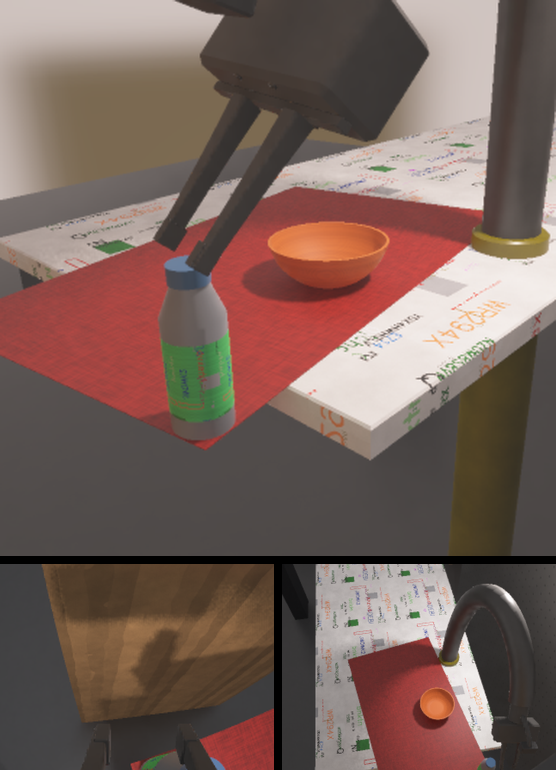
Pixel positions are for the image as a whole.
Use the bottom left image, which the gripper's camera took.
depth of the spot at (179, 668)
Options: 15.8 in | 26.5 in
26.5 in
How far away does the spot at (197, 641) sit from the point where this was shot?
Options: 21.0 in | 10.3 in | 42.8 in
21.0 in
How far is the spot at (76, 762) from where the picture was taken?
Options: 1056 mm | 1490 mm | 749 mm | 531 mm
1056 mm
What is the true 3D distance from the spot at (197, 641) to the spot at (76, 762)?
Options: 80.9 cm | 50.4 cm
80.9 cm
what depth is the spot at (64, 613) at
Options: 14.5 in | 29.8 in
14.5 in
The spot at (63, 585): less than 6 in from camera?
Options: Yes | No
No
